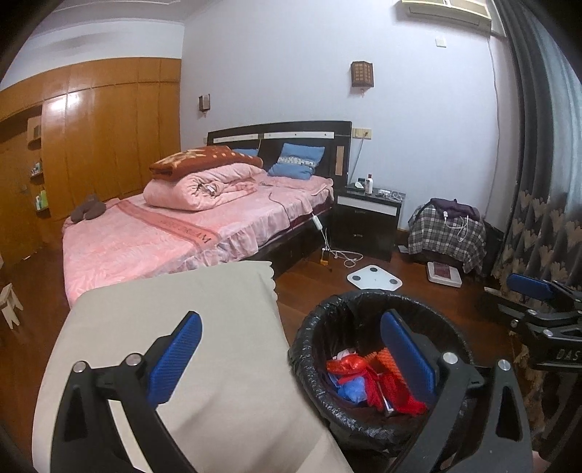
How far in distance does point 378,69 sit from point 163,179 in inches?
73.20

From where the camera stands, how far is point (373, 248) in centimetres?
160.0

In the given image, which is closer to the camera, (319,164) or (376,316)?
(376,316)

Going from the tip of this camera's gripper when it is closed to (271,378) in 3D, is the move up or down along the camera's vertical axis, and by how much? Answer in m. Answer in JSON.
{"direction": "down", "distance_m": 0.168}

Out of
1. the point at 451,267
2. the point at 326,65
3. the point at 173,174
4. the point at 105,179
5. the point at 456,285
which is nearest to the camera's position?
the point at 173,174

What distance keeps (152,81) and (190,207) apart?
2910 mm

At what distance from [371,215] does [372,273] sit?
41.3 centimetres

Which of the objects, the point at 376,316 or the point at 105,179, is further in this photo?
the point at 105,179

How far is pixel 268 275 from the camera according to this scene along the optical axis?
59.2 centimetres

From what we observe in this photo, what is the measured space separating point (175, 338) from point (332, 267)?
1.467m

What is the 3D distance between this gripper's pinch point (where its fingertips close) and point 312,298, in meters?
1.146

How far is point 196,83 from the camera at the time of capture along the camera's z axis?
2.380 m

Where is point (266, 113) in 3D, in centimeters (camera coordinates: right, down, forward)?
(-26.2, -142.6, 204.4)

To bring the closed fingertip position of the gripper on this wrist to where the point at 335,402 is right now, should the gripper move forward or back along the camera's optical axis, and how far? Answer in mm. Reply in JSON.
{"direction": "forward", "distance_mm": 108}

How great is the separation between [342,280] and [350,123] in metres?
1.300

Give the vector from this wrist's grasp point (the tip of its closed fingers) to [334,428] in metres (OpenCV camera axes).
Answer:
(0.057, 0.199, 0.084)

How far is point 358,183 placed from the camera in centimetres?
169.3

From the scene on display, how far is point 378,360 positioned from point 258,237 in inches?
35.77

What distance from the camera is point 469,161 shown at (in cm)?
122.2

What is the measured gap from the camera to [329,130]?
5.710ft

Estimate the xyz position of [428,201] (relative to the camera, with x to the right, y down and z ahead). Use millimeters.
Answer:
(1122, -383, 1538)

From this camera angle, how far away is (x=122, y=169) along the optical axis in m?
2.340

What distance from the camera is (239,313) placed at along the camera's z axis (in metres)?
0.438

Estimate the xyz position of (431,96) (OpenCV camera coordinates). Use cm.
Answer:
(110.9, -119.6, 118.3)

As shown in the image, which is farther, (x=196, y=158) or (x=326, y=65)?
(x=326, y=65)

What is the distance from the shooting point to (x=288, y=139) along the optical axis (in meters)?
1.969

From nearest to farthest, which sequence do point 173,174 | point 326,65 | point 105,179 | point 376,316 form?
1. point 376,316
2. point 173,174
3. point 326,65
4. point 105,179
